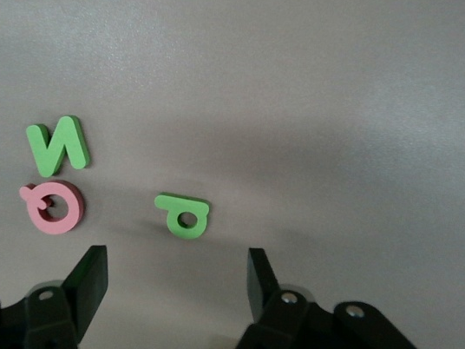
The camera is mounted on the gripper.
Operator: how far left right up down to get on the pink letter @ (36, 196)
A: right: 0.087 meters, then down: 0.028 meters
B: left: 0.087 meters, then down: 0.028 meters
C: left: 0.087 meters, then up: 0.028 meters
D: right: 0.087 meters, then up: 0.028 meters
Robot: C: left: 0.087 meters, then up: 0.028 meters
Operator: lateral delta fingertips to the small green letter @ (67, 141)
A: left: 0.065 meters
B: right: 0.065 meters
Robot: A: left: 0.065 meters
Operator: From the tips of the fingers, how far forward along the approach axis is the pink letter @ (36, 196)?
A: 0.060 meters
B: 0.095 meters
C: 0.038 meters
D: 0.149 meters
Robot: C: 0.038 meters
Operator: Can you tell how far the small green letter @ (67, 141) is from the camera?
A: 0.417 meters
B: 0.894 meters
C: 0.090 meters
D: 0.194 meters
Robot: D: 0.194 meters
Operator: wrist camera: gripper needs up or down to point at the small green letter @ (67, 141)?
A: down
B: up
Robot: B: up
